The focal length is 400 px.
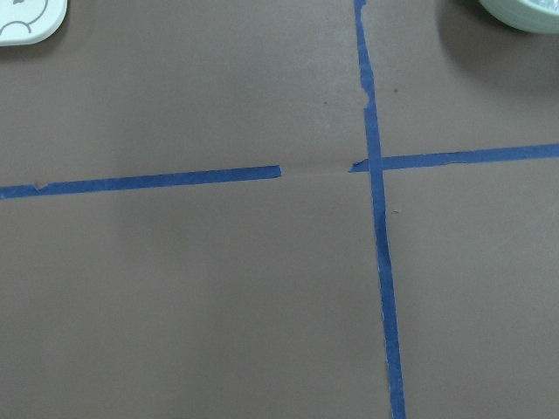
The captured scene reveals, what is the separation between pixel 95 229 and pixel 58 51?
154 millimetres

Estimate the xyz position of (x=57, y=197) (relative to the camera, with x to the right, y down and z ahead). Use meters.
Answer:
(-0.176, -0.008, 0.318)

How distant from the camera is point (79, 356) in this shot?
0.986 ft

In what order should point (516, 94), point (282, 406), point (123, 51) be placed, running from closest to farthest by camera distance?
point (282, 406) → point (516, 94) → point (123, 51)

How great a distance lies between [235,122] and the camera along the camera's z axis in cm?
31.8

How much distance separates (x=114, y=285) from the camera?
30.6cm

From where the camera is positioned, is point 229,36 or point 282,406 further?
point 229,36

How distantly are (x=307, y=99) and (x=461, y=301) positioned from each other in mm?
190

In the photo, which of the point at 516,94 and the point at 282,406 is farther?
the point at 516,94

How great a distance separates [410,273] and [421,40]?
7.19 inches

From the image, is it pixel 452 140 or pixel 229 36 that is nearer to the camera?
pixel 452 140

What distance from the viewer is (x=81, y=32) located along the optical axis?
33.5 cm

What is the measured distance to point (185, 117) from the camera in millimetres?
321

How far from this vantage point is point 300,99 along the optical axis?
1.042ft

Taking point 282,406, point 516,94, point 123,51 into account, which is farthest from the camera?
point 123,51

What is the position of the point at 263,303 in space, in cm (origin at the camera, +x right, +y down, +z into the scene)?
(-1.3, 7.0, 29.8)

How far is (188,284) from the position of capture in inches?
11.94

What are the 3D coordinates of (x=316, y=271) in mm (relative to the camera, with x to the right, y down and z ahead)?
(27, 47, 299)

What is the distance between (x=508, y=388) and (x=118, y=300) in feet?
0.946

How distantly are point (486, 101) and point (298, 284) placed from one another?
20.0cm

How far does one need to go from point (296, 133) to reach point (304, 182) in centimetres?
3.9

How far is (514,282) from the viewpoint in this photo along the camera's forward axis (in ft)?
0.953

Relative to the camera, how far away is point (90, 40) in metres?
0.334
